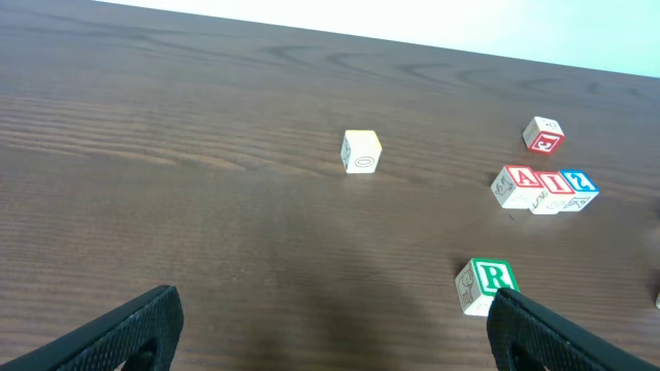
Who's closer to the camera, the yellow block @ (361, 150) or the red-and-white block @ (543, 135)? yellow block
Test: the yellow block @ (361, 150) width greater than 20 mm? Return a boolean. true
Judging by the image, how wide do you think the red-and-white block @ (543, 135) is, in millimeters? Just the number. 41
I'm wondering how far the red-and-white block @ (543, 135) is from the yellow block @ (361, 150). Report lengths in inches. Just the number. 9
